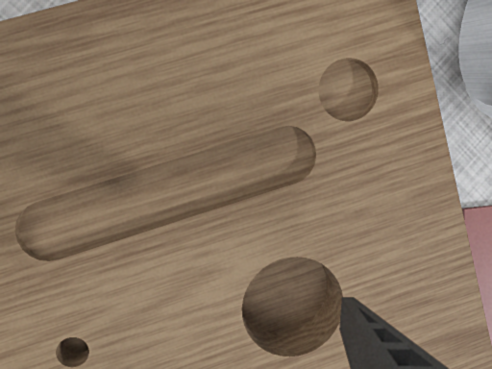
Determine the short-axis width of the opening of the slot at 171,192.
19 millimetres
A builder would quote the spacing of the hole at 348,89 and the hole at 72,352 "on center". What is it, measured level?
121 millimetres
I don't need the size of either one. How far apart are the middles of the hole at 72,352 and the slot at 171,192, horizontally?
60 millimetres
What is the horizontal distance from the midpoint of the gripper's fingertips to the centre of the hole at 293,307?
43 millimetres
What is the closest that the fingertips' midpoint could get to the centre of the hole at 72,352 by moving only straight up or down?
39 millimetres
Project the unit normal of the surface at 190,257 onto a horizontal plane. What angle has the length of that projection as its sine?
0 deg
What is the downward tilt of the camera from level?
79 deg
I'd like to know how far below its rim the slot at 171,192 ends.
4 millimetres
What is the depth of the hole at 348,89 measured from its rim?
5 millimetres
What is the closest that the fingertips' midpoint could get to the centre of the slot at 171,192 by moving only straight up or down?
26 millimetres
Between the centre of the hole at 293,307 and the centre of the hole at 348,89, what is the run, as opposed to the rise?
74 millimetres
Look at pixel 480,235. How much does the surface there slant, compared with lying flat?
0 deg
